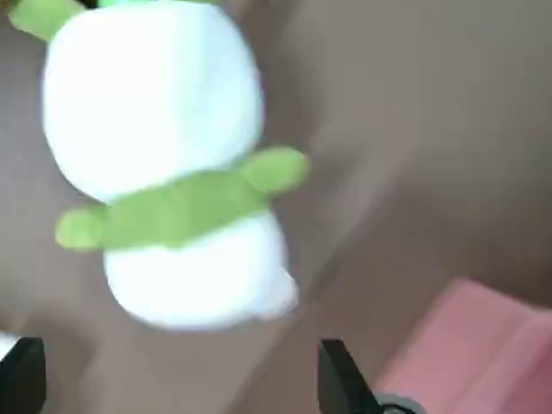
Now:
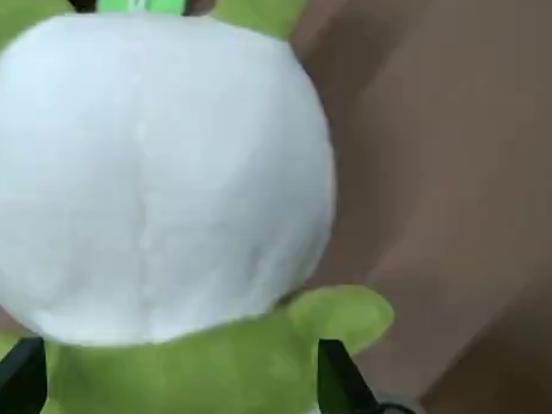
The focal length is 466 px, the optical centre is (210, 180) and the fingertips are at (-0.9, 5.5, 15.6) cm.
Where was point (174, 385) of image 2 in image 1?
[175, 204]
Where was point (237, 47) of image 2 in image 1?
[182, 16]
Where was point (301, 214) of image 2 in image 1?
[238, 107]
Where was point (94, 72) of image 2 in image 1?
[108, 41]
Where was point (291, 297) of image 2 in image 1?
[243, 161]
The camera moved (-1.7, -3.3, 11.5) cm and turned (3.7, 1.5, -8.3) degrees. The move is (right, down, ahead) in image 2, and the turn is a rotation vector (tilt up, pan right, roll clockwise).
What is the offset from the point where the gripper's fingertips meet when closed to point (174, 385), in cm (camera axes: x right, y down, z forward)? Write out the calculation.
In image 1: (175, 204)
Lens distortion: small
Corrected for the turn = (175, 204) rotated by (-3.7, -1.5, 8.3) degrees = (157, 228)
Parallax in y = 228 - 385 = -157 px
Pixels from centre = 228 - 180 = 48 px
Depth = (focal length · move down - pixels from centre · move ahead) / parallax = (466 · (-3.3) - 48 · 11.5) / (-157) = (-1537.8 - 552) / (-157) = -2089.8 / (-157) = 13.3 cm
Right of the camera = (x - centre x) · depth / focal length = (174 - 210) · 13.3 / 466 = -1.0 cm
Down from the camera = (y - centre y) · depth / focal length = (385 - 180) · 13.3 / 466 = 5.9 cm
From the fingertips = (right, down, depth) - fingertips = (-1.0, 5.9, 13.3) - (-0.9, 5.5, 15.6) = (-0.1, 0.4, -2.3) cm
Between the fingers? yes
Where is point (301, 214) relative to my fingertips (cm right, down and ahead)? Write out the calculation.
In image 1: (238, 107)
Lens distortion: small
Corrected for the turn = (238, 107) rotated by (-3.7, -1.5, 8.3) degrees = (234, 141)
Parallax in y = 141 - 214 = -73 px
Pixels from centre = 141 - 180 = -39 px
Depth = (focal length · move down - pixels from centre · move ahead) / parallax = (466 · (-3.3) - (-39) · 11.5) / (-73) = (-1537.8 - (-448.5)) / (-73) = -1089.3 / (-73) = 14.9 cm
Right of the camera = (x - centre x) · depth / focal length = (301 - 210) · 14.9 / 466 = 2.9 cm
Down from the camera = (y - centre y) · depth / focal length = (214 - 180) · 14.9 / 466 = 1.1 cm
From the fingertips = (right, down, depth) - fingertips = (2.9, 1.1, 14.9) - (-0.9, 5.5, 15.6) = (3.8, -4.4, -0.7) cm
Between the fingers? no
